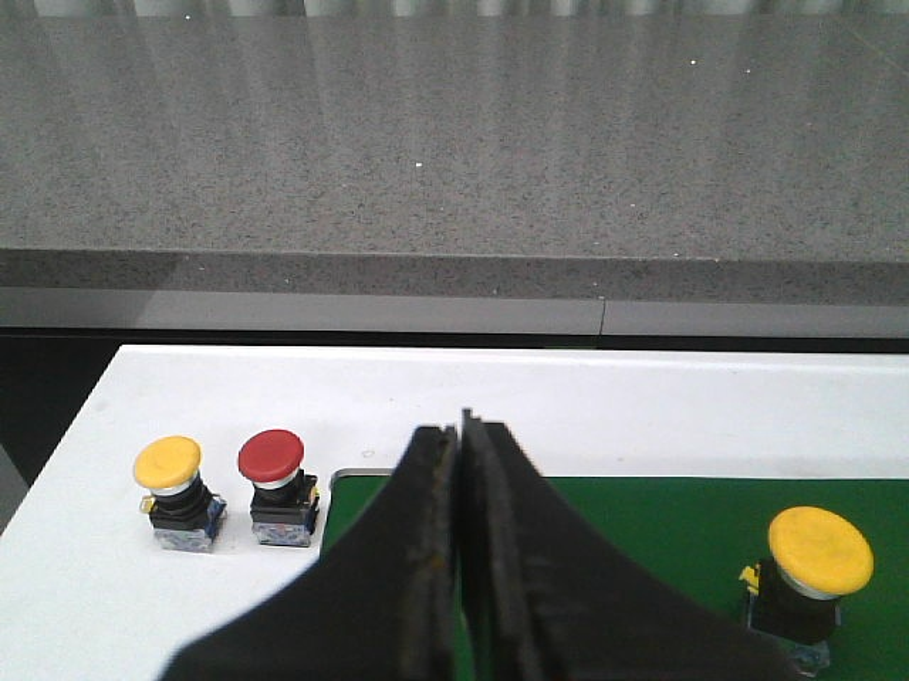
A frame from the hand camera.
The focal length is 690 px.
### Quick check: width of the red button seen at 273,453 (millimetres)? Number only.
37

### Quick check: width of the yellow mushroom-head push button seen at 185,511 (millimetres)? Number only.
39

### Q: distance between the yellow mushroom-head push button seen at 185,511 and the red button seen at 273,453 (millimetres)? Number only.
68

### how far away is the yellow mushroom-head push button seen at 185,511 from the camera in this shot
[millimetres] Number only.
429

